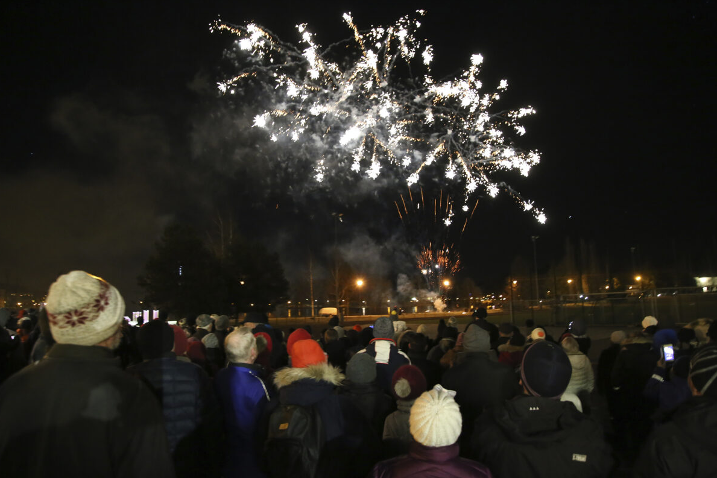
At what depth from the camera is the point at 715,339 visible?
6.03 metres

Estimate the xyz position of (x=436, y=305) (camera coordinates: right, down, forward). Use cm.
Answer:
(1074, 920, 6631)

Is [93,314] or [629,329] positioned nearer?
[93,314]

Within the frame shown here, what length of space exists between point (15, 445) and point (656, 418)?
4.64 meters

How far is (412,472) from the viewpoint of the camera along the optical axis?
245 centimetres

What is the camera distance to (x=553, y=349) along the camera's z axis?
3.24 meters

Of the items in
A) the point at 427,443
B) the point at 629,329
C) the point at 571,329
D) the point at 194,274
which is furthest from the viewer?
the point at 194,274

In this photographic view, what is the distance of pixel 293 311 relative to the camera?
70.1 metres

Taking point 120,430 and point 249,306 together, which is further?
point 249,306

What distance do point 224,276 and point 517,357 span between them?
120 ft

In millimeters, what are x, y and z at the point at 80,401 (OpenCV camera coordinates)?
(-1078, 632, 1875)

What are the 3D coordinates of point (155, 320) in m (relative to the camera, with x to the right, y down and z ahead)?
(-1.74, 0.70, 4.14)

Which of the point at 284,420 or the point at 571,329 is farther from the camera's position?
the point at 571,329

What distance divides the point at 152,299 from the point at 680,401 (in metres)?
37.1

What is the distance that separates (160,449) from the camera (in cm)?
196

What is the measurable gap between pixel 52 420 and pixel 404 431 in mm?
2763

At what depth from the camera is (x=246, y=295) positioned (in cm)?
4343

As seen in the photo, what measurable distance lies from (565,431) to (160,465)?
2.15 metres

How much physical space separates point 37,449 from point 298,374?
2.09 metres

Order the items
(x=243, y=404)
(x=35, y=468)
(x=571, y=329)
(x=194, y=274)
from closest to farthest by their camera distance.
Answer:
(x=35, y=468) < (x=243, y=404) < (x=571, y=329) < (x=194, y=274)

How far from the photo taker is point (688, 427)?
2307 mm

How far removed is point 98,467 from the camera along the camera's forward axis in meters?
1.86

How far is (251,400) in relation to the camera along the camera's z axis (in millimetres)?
4072
